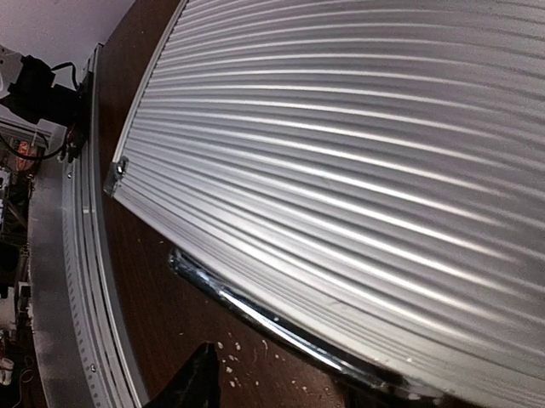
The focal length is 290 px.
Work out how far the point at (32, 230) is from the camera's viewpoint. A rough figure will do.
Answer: 22 in
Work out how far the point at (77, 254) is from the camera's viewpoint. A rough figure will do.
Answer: 11 in
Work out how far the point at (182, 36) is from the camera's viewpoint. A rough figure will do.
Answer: 4 in
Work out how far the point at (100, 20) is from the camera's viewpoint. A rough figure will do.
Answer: 18 in
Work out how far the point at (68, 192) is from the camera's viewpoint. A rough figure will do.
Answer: 14 in
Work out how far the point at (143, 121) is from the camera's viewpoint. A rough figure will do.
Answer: 4 in
